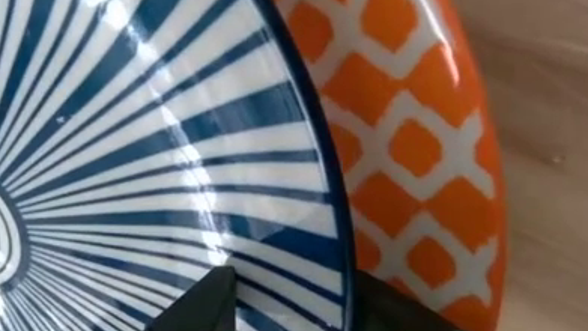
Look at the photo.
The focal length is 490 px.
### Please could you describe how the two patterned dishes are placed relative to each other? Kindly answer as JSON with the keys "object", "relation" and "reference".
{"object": "blue and white striped dish", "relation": "on top of, partly covering", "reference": "orange and white patterned dish"}

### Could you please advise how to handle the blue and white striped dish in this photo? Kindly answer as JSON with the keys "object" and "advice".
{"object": "blue and white striped dish", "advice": "Grip it gently but securely by the rim, as its glossy surface may be slippery, and set it down softly."}

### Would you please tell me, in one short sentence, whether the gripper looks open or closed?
Only the dark tips at the bottom edge are visible, and they appear to be apart, so the gripper looks open.

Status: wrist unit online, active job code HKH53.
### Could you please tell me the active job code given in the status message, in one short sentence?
The active job code is HKH53.

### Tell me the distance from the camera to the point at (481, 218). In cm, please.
8.9cm or so.

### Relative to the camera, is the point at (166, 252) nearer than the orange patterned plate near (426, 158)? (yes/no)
No.

